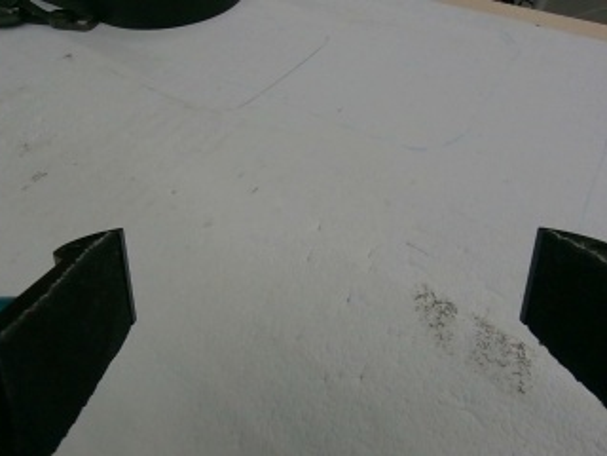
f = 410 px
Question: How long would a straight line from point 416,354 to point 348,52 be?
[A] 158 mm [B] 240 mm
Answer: [B] 240 mm

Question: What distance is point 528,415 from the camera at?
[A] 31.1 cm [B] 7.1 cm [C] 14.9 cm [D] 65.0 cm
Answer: [C] 14.9 cm

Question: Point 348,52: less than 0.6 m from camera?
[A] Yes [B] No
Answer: [A] Yes

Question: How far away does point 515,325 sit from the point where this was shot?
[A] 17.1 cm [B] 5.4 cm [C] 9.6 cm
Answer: [A] 17.1 cm

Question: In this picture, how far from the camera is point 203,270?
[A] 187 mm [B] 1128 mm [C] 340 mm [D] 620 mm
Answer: [A] 187 mm

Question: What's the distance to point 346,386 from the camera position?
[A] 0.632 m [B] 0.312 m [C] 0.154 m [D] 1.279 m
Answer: [C] 0.154 m

